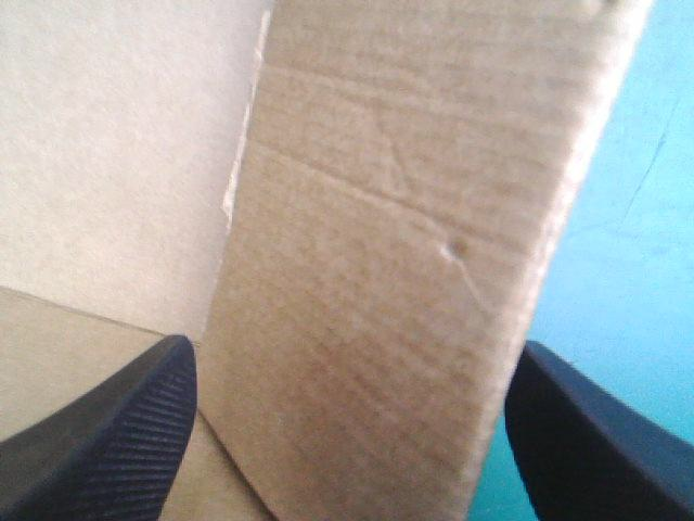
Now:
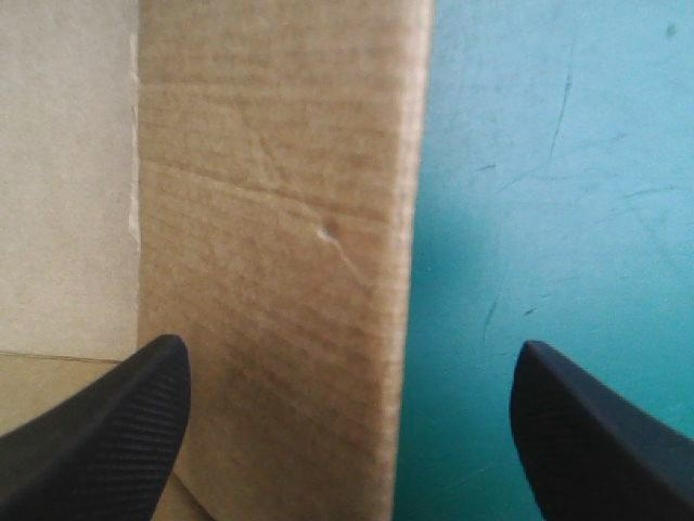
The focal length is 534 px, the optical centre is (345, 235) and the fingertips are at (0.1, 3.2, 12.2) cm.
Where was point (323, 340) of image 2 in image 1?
[425, 354]
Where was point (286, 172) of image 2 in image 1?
[417, 184]
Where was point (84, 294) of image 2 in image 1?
[150, 260]
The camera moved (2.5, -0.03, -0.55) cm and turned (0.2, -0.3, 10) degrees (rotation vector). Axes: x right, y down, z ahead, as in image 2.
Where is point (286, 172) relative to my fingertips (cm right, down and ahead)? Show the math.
In image 1: (417, 184)
Lens distortion: small
With the camera's turn undone = (417, 184) rotated by (-0.2, 0.3, -10) degrees = (410, 174)
Parallax in x = 410 - 286 = 124 px
Pixels from centre = 410 - 345 = 65 px
Depth = (focal length × move right - pixels from centre × move ahead) / parallax = (534 × 2.5 - 65 × (-0.55)) / 124 = (1335 - (-35.75)) / 124 = 1370.75 / 124 = 11.1 cm
Right of the camera = (x - centre x) × depth / focal length = (286 - 345) × 11.1 / 534 = -1.2 cm
Down from the camera = (y - centre y) × depth / focal length = (172 - 235) × 11.1 / 534 = -1.3 cm
From the fingertips = (right, down, depth) - fingertips = (-1.2, -1.3, 11.1) - (0.1, 3.2, 12.2) = (-1.3, -4.5, -1.1) cm
Would closing now pinch that exact spot? no
